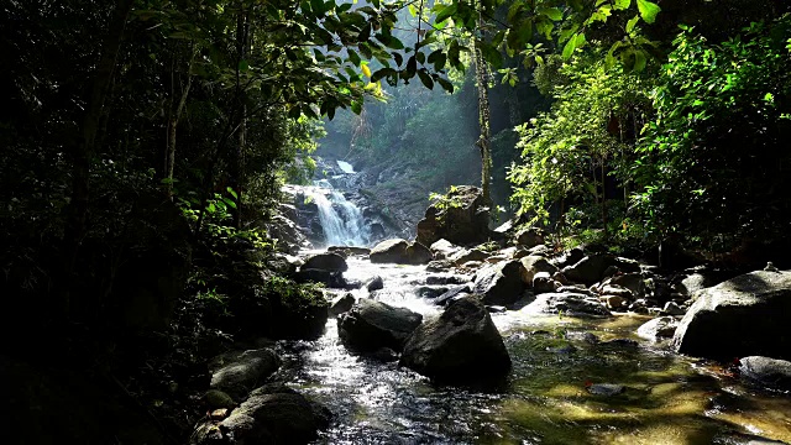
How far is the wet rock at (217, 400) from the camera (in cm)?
377.0
